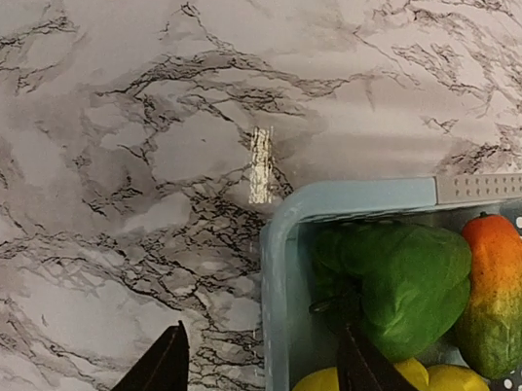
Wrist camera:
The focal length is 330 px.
(1) The orange-green fruit at (492,327) is on the left or the right of the end effector? Use a full sentence.
Solution: The orange-green fruit at (492,327) is positioned to the gripper's right.
(2) so is the yellow lemon-like fruit at (321,383) left of the tool tip or what
Solution: No.
(3) find the forward offset of the yellow lemon-like fruit at (321,383) from the fingertips along the tool axis
Use a full sentence.
Solution: The approach-axis offset between the TCP and the yellow lemon-like fruit at (321,383) is 0.7 inches.
